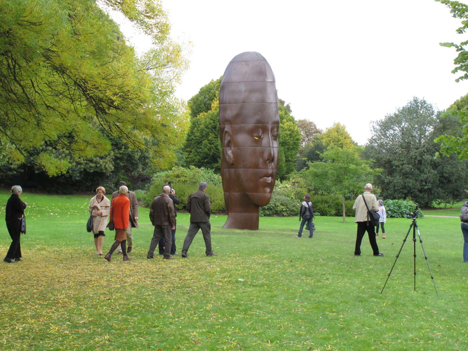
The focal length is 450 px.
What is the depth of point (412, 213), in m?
7.477
